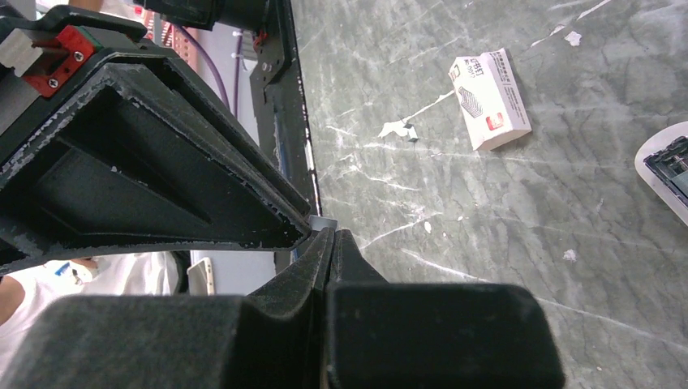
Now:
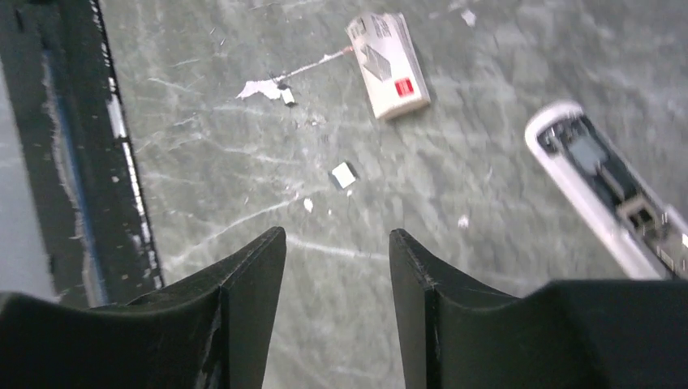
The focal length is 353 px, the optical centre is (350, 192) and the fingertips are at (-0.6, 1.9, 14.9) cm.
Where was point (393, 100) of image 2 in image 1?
[486, 134]
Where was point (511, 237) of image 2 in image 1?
[628, 277]
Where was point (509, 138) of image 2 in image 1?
[623, 164]
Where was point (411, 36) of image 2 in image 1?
[513, 68]
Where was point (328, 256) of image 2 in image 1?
[443, 274]
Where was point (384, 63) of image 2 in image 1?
[475, 101]
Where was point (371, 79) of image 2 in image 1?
[467, 116]
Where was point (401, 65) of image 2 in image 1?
[491, 100]
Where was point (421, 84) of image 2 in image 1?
[517, 115]
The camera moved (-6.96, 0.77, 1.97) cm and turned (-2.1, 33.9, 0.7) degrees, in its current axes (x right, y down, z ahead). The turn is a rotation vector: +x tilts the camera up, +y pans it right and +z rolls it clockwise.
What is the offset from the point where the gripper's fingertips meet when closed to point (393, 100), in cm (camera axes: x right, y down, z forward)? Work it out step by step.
Same point in image 1: (486, 134)
Lens distortion: small
With the camera's turn undone = (486, 134) rotated by (2.1, -33.9, -0.7) degrees = (269, 123)
Parallax in x = 269 - 393 = -124 px
Pixels from centre = 269 - 350 = -81 px
Depth = (focal length * move right - pixels from centre * move ahead) / parallax = (353 * (-6.96) - (-81) * 1.97) / (-124) = (-2456.88 - (-159.57)) / (-124) = -2297.31 / (-124) = 18.5 cm
Right of the camera = (x - centre x) * depth / focal length = (393 - 350) * 18.5 / 353 = 2.3 cm
Down from the camera = (y - centre y) * depth / focal length = (100 - 192) * 18.5 / 353 = -4.8 cm
Offset = (right, down, depth) - fingertips = (2.3, -4.8, 18.5) - (-0.6, 1.9, 14.9) = (2.9, -6.7, 3.6) cm
Between the fingers? no
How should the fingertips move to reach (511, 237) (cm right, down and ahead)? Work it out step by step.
Same point in image 1: (628, 277)
Lens distortion: small
With the camera's turn undone = (628, 277) rotated by (2.1, -33.9, -0.7) degrees = (377, 245)
Parallax in x = 377 - 511 = -134 px
Pixels from centre = 377 - 350 = 27 px
Depth = (focal length * move right - pixels from centre * move ahead) / parallax = (353 * (-6.96) - 27 * 1.97) / (-134) = (-2456.88 - 53.19) / (-134) = -2510.07 / (-134) = 18.7 cm
Right of the camera = (x - centre x) * depth / focal length = (511 - 350) * 18.7 / 353 = 8.5 cm
Down from the camera = (y - centre y) * depth / focal length = (237 - 192) * 18.7 / 353 = 2.4 cm
Offset = (right, down, depth) - fingertips = (8.5, 2.4, 18.7) - (-0.6, 1.9, 14.9) = (9.1, 0.5, 3.8) cm
Between the fingers? no
